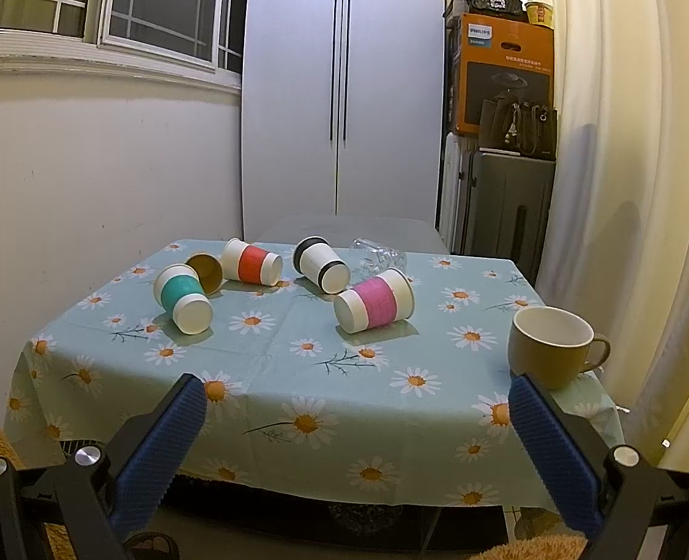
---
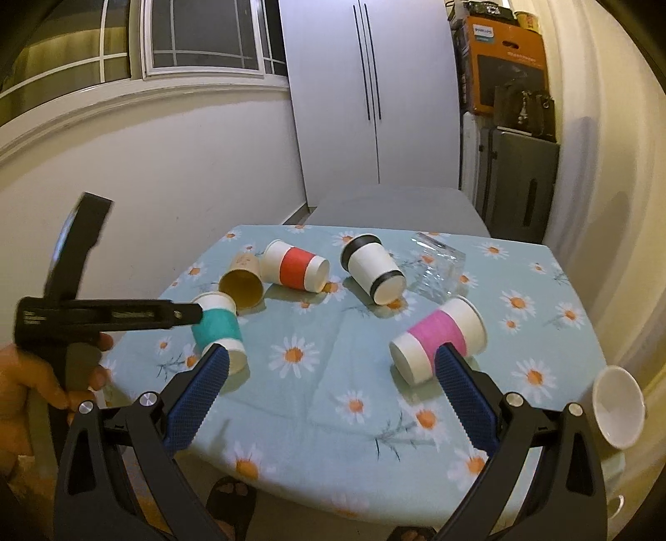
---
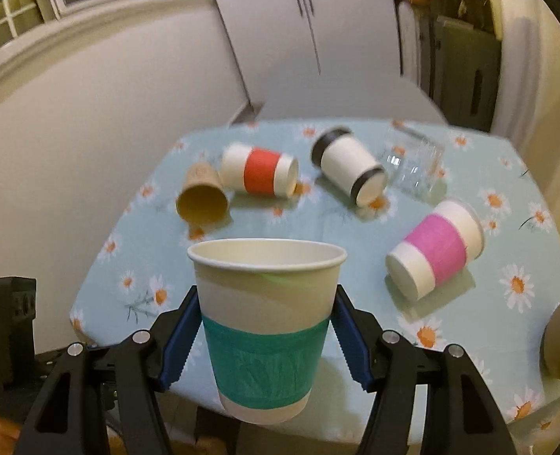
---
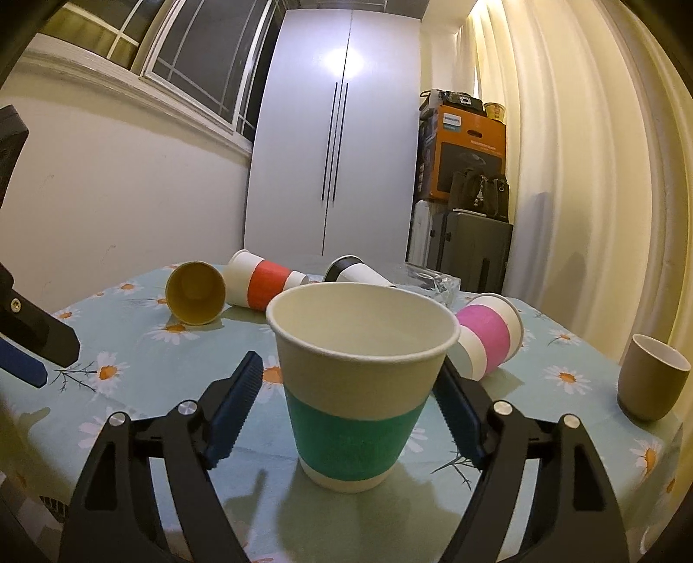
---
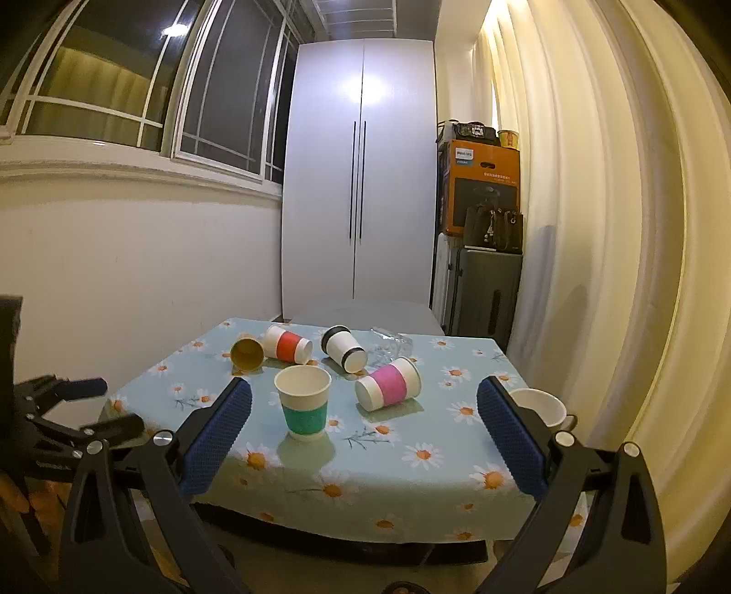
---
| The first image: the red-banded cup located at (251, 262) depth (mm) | 608 |
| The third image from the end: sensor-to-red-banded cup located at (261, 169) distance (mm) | 299 |
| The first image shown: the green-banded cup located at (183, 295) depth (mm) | 463 |
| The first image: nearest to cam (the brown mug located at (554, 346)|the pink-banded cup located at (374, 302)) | brown mug |
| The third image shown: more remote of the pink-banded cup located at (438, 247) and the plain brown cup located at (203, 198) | plain brown cup |
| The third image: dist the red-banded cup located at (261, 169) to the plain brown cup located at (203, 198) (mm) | 100 |
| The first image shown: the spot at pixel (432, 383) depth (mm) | 395 |
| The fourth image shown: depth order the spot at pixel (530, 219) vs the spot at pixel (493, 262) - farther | spot at pixel (493, 262) |
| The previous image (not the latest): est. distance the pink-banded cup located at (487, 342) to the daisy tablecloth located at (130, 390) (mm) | 274 |
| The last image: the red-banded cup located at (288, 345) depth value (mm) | 552 |
